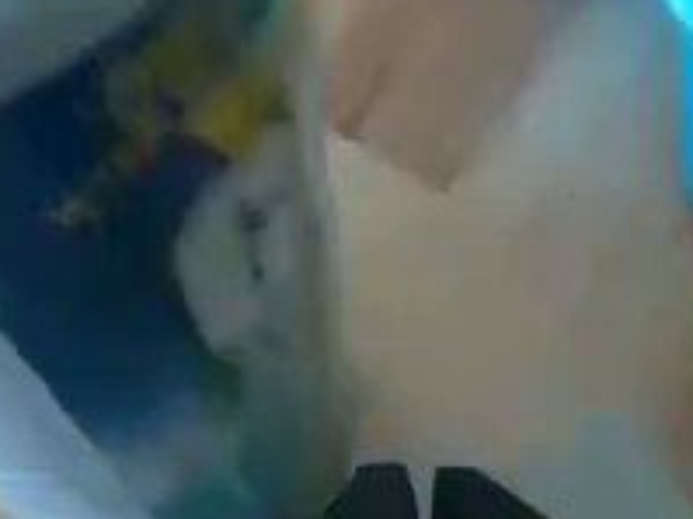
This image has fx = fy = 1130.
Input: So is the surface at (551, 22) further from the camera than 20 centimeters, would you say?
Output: Yes.
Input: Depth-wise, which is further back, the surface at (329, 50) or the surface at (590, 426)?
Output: The surface at (329, 50).
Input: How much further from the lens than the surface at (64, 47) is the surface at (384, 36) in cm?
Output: 18.3 centimeters.
